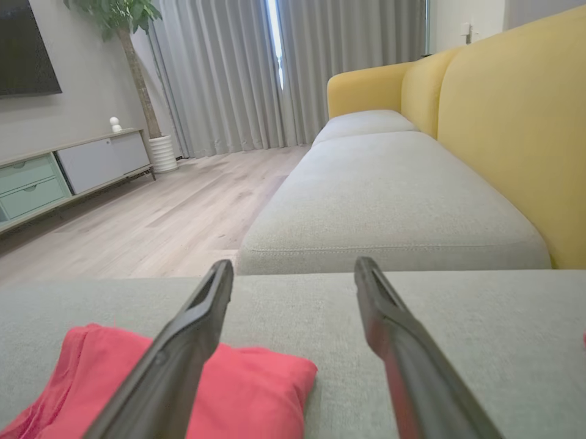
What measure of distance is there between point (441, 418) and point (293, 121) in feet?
12.125

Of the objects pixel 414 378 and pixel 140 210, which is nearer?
pixel 414 378

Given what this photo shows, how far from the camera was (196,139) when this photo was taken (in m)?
3.858

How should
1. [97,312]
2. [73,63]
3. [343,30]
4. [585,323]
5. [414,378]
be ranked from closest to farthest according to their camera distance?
[414,378] → [585,323] → [97,312] → [73,63] → [343,30]

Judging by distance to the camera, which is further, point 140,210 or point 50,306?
point 140,210

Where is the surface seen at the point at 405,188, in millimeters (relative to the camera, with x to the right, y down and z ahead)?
(241, -65, 654)

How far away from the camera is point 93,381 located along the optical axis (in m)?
0.211

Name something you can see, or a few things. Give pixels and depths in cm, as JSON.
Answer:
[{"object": "low cabinet", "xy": [21, 176], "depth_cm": 178.4}, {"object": "garment", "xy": [246, 385], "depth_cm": 18.5}]

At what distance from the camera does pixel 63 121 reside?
2.432 meters

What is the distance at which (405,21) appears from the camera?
300.8cm

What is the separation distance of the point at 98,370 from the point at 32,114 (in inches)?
110.34

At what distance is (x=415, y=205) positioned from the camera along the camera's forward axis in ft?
1.898

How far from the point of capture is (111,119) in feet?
9.068

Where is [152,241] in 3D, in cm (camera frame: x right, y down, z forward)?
(-73.2, 11.5, 155.1)

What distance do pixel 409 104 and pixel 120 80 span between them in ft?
9.071

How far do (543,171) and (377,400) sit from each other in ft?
1.796

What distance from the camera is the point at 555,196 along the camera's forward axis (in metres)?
0.498

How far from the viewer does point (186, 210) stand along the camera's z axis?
194.3 centimetres
